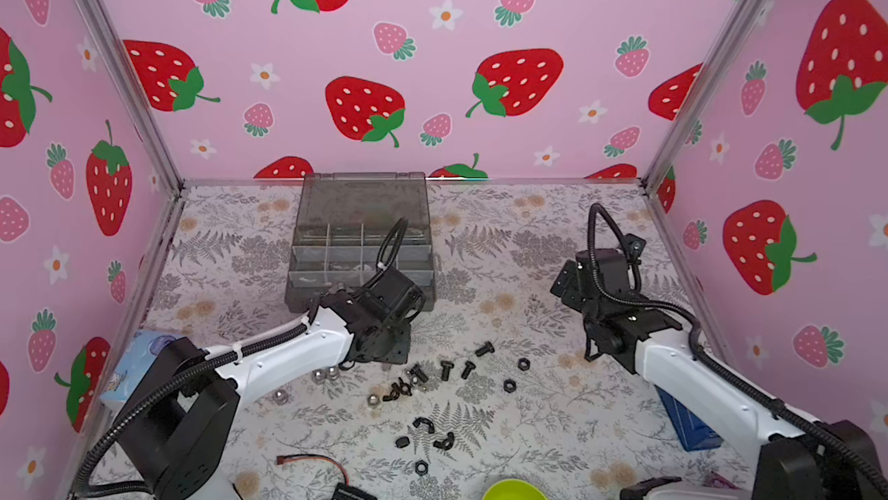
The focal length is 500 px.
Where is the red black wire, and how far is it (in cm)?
(279, 459), 83.0 cm
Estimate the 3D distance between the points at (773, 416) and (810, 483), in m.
0.06
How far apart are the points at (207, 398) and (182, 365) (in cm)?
4.5
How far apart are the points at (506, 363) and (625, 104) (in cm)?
63.5
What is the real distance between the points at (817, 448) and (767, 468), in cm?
6.6
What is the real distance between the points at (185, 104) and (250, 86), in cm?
16.0
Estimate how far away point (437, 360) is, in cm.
94.1
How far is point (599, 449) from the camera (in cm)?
84.4
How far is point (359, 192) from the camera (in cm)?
121.6
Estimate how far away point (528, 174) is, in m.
1.27
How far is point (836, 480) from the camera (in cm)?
45.6
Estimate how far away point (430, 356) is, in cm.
94.7
